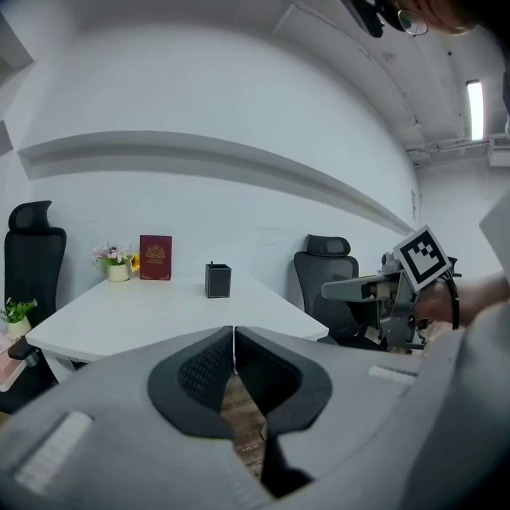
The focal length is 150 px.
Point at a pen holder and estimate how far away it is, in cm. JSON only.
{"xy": [219, 281], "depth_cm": 55.4}
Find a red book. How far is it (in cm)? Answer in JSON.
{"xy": [155, 258], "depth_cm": 68.8}
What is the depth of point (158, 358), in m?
0.061
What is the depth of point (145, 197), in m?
0.703
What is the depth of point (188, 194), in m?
0.770
